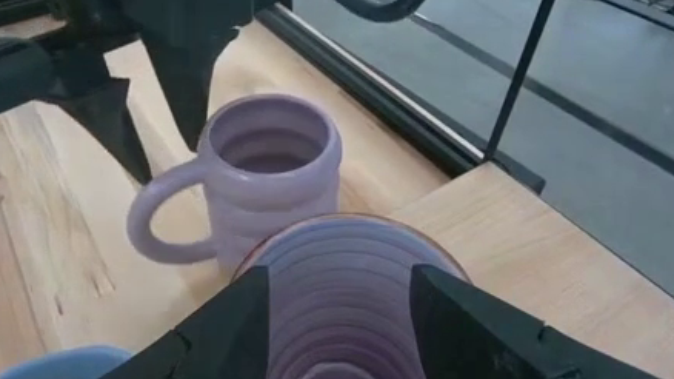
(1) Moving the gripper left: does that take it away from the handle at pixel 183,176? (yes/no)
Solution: No.
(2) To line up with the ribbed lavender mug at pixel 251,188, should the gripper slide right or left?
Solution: Left.
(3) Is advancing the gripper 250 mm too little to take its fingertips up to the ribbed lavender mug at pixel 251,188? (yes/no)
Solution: No.
